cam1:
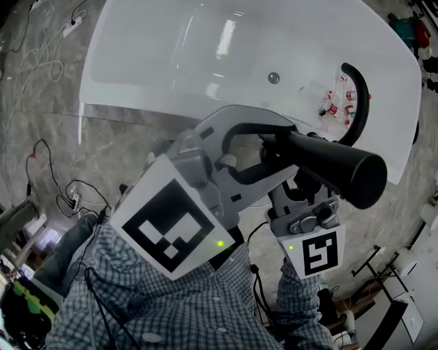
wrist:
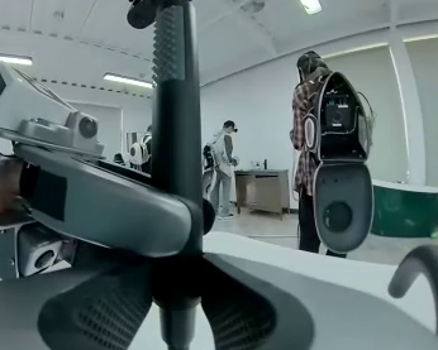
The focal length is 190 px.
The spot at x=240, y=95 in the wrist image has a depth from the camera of 13 feet.
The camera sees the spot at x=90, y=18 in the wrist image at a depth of 6 feet.
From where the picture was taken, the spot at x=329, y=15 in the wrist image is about 7 feet away.
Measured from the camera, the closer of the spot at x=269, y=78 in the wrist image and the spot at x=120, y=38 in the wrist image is the spot at x=120, y=38 in the wrist image.
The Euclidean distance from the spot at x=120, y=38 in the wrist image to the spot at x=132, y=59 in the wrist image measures 2 feet.
